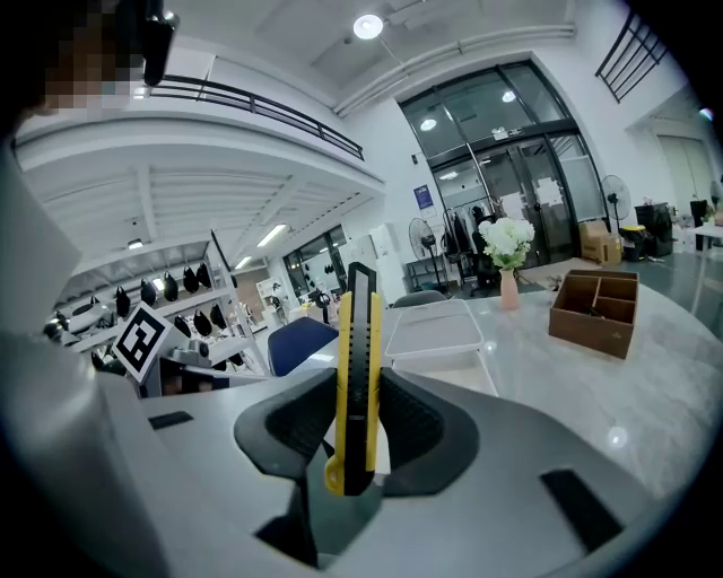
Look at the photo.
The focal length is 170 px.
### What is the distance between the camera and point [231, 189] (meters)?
1.88

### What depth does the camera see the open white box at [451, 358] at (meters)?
0.31

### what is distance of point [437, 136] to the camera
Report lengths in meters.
2.77

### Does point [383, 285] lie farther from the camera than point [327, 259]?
No

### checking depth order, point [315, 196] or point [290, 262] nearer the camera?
point [315, 196]

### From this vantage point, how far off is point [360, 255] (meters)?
3.80

